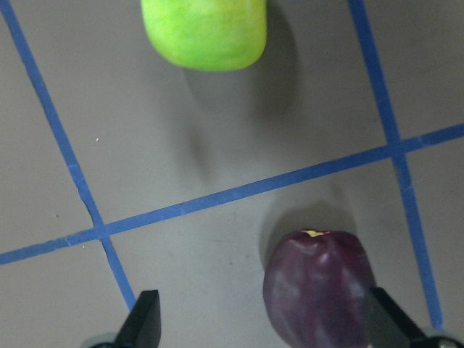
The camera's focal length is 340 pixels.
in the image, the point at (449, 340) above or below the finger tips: below
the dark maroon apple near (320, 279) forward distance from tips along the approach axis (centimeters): 4.5
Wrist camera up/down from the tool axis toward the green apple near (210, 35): up
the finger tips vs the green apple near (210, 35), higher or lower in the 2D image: lower
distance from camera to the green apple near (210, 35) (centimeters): 16.9
